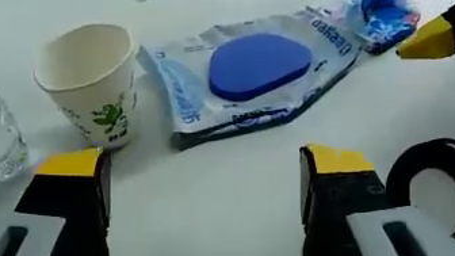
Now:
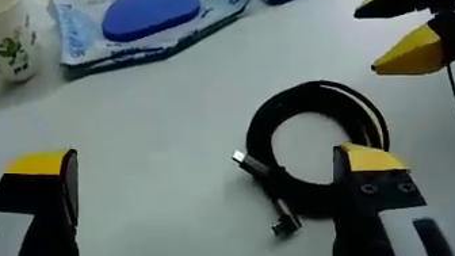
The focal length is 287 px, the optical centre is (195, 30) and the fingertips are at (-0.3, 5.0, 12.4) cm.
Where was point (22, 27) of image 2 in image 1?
[126, 90]
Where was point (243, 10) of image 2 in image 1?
[353, 62]
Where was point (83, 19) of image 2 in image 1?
[183, 72]
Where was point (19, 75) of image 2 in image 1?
[114, 142]
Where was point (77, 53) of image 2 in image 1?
[190, 117]
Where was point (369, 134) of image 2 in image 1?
out of view
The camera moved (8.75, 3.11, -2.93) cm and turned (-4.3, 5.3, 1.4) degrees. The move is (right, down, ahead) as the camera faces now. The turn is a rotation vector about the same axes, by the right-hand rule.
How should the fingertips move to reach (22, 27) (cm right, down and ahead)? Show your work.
Same point in image 1: (126, 90)
Lens distortion: too large to triangulate
Depth ≈ 22.0 cm
Right of the camera ≈ -15.2 cm
Down from the camera ≈ -0.2 cm
From the fingertips = (right, down, depth) − fingertips = (-15.2, -0.2, 22.0) − (-0.3, 5.0, 12.4) = (-14.9, -5.2, 9.6) cm
Would closing now pinch that exact spot? no
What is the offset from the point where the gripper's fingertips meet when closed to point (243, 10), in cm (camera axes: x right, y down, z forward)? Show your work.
Same point in image 1: (353, 62)
Lens distortion: too large to triangulate
Depth ≈ 31.0 cm
Right of the camera = (x − centre x) × depth / focal length = (243 − 195) × 31.0 / 287 = 5.2 cm
Down from the camera = (y − centre y) × depth / focal length = (10 − 30) × 31.0 / 287 = -2.2 cm
From the fingertips = (right, down, depth) − fingertips = (5.2, -2.2, 31.0) − (-0.3, 5.0, 12.4) = (5.5, -7.2, 18.6) cm
Would closing now pinch that exact spot? no
